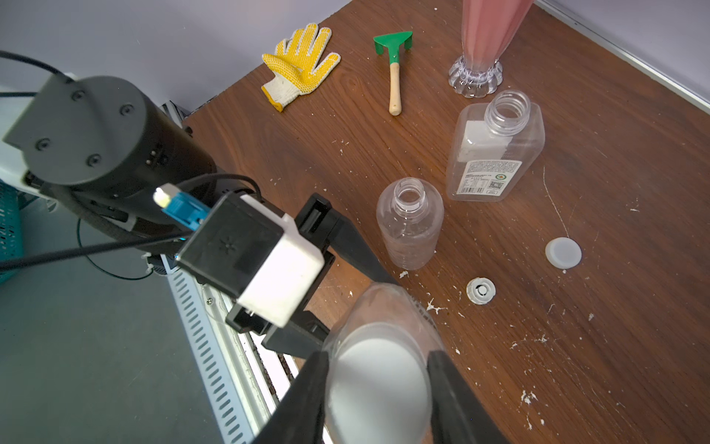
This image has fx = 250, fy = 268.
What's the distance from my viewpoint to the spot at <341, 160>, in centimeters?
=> Approx. 44.6 centimeters
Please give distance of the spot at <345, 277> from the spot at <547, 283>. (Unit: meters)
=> Approx. 0.283 meters
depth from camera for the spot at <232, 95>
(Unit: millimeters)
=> Approx. 533 millimeters
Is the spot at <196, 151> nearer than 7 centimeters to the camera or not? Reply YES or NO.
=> NO
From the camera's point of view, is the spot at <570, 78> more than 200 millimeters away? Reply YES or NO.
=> YES
